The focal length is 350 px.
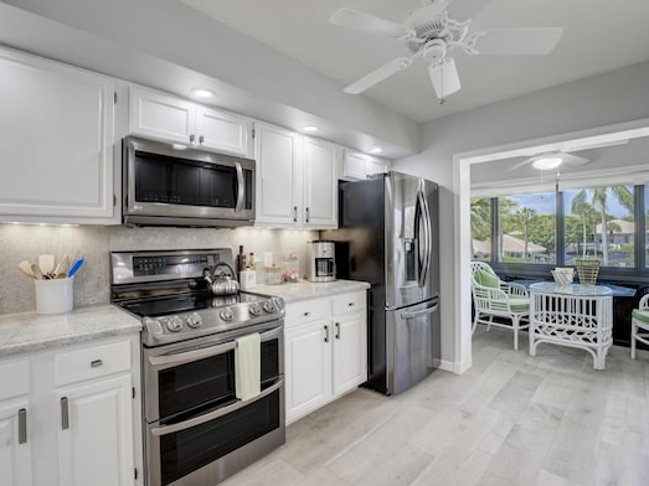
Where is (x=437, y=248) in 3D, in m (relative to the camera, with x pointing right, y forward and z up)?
(1.13, 3.55, -0.06)

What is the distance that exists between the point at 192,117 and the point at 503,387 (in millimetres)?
3356

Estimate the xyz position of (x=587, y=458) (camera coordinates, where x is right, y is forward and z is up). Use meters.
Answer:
(1.60, 2.17, -1.31)

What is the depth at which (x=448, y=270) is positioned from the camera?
3.54 metres

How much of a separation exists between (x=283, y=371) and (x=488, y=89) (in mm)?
2758

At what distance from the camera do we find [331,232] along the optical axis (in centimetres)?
331

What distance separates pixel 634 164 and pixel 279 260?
447 centimetres

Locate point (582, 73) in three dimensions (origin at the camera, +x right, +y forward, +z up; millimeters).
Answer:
(1953, 2690, 1285)

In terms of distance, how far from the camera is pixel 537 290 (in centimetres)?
402

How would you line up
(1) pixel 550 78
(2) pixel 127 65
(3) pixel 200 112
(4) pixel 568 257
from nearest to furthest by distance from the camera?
(2) pixel 127 65
(3) pixel 200 112
(1) pixel 550 78
(4) pixel 568 257

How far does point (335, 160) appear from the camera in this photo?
125 inches

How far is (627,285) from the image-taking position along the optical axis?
14.8 feet

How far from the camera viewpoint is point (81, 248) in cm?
201

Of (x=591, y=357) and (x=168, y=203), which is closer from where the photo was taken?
(x=168, y=203)

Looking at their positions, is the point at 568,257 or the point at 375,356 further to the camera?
the point at 568,257

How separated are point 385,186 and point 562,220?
377cm

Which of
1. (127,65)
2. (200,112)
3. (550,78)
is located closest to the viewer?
(127,65)

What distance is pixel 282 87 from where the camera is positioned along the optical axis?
91.0 inches

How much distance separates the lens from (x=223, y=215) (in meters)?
2.28

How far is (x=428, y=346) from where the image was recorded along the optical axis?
3.36m

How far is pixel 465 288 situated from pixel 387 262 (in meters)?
1.14

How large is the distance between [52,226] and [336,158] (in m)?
2.19
